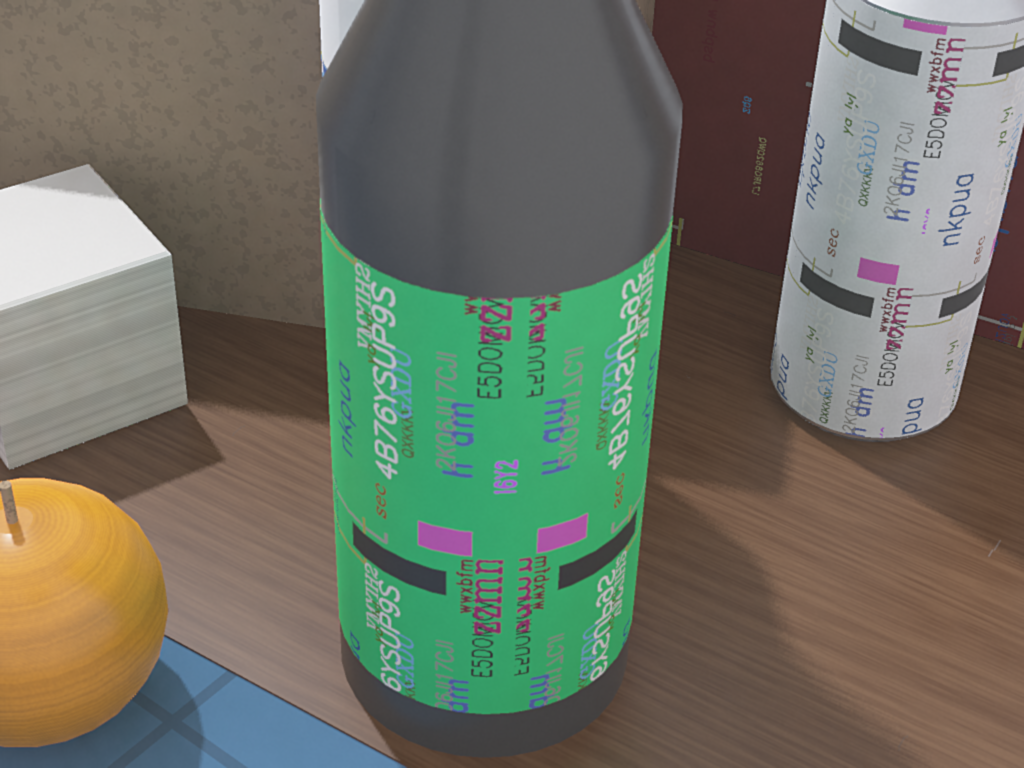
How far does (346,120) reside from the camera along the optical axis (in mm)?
317

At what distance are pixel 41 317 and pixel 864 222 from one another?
210mm

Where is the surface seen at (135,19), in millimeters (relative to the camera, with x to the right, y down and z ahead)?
(-101, -97, 472)

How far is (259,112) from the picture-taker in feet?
1.583

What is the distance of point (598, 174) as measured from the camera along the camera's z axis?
0.310 m

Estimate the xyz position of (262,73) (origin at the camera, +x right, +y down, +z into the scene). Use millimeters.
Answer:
(-67, -83, 475)

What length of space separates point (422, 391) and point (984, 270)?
0.192 m

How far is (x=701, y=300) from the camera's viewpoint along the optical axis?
541 millimetres

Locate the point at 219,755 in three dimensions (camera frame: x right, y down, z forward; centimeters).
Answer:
(-6.6, 8.4, 39.9)

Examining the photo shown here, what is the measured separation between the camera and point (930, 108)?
420 mm

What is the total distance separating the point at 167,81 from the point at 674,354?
0.538 ft

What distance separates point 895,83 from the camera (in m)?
0.419

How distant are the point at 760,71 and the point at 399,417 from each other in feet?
0.712

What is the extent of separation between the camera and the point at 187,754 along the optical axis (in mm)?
399

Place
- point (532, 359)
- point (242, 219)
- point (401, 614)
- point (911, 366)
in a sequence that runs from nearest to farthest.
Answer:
point (532, 359), point (401, 614), point (911, 366), point (242, 219)

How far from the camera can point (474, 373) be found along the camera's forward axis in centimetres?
33.1

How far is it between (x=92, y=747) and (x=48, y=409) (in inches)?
4.10

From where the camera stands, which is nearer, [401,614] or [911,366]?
[401,614]

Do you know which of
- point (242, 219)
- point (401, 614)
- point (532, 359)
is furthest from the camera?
point (242, 219)

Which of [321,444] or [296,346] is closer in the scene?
[321,444]

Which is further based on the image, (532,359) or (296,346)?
(296,346)

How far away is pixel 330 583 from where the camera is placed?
442 millimetres

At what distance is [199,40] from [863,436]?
0.686 ft
